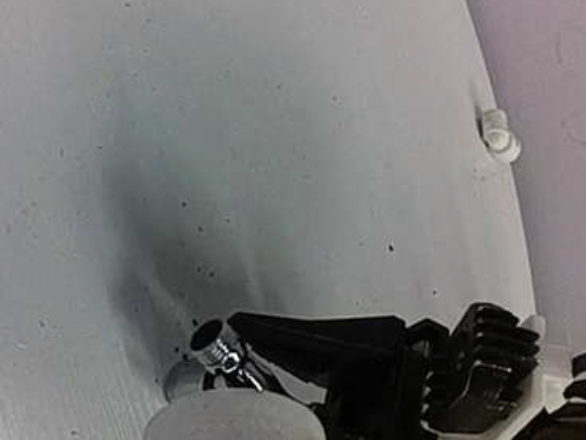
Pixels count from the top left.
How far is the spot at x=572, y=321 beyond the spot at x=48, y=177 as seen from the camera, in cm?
50.1
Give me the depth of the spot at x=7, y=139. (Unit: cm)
20.9
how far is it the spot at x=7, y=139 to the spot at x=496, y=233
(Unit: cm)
56.8
